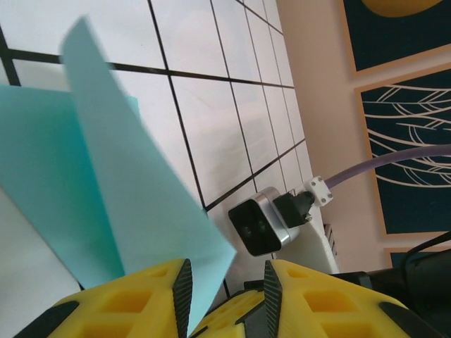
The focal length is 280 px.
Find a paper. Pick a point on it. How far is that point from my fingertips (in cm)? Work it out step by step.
Where the fingertips would meet: pixel (228, 272), depth ≈ 9.4 cm
Paper: pixel (47, 177), depth ≈ 11.0 cm
Forward = object depth − fingertip depth = 11.0 − 9.4 = 1.6 cm
Right of the fingertips ≈ -7.2 cm
Down from the fingertips ≈ -3.1 cm
Distance = √(forward² + right² + down²) = √(1.6² + (-7.2)² + (-3.1)²) = 8.0 cm
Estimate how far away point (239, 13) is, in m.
0.332
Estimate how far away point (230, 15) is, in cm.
30.6
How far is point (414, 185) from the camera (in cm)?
54.8
